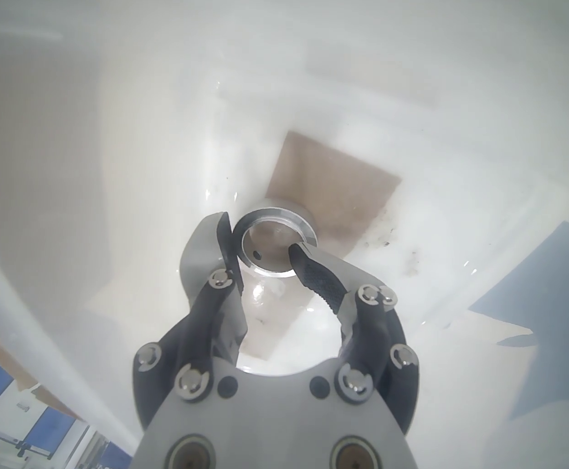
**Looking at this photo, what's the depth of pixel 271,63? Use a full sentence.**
The depth of pixel 271,63 is 9.1 cm.

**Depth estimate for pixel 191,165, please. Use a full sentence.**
The estimated depth of pixel 191,165 from the camera is 12.1 cm.

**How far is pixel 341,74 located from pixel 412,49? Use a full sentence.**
The actual distance between pixel 341,74 and pixel 412,49 is close to 2.9 cm.

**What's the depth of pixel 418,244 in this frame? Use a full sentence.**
The distance from the camera to pixel 418,244 is 12.9 cm.

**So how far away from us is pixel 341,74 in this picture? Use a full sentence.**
Pixel 341,74 is at a depth of 9.0 cm.

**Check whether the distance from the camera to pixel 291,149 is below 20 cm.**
yep

